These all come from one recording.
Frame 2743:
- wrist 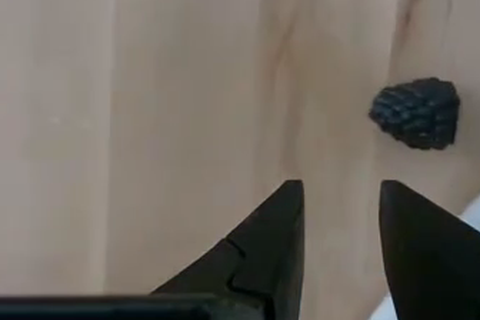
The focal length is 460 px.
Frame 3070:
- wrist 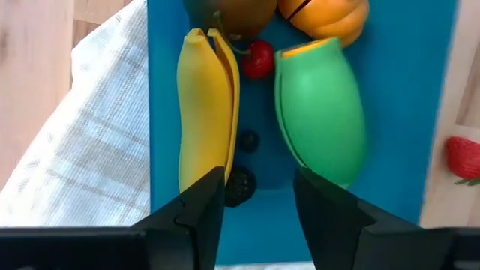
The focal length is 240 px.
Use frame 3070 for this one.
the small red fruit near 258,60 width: 0.7 in
